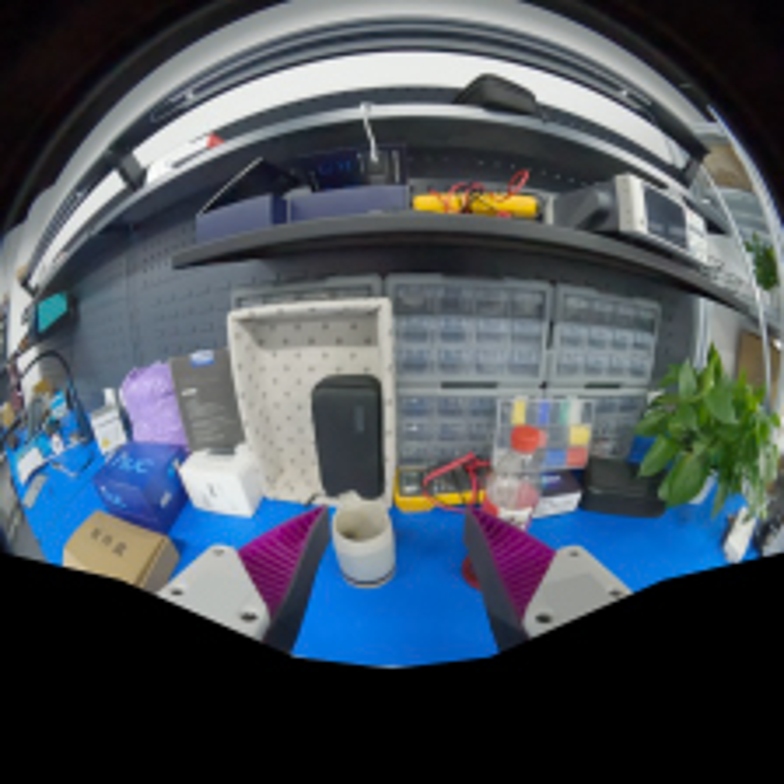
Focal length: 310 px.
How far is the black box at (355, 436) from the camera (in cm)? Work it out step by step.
True size ≈ 13.0 cm
Edges: (317, 439), (380, 435)
Size in pixels = √((380 - 317)² + (439 - 435)²) = 63 px
Distance = focal length · true size / size in pixels = 310 · 13.0 / 63 = 64.0 cm
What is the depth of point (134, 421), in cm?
66.1
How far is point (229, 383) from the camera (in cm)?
64.8
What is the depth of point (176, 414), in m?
0.66
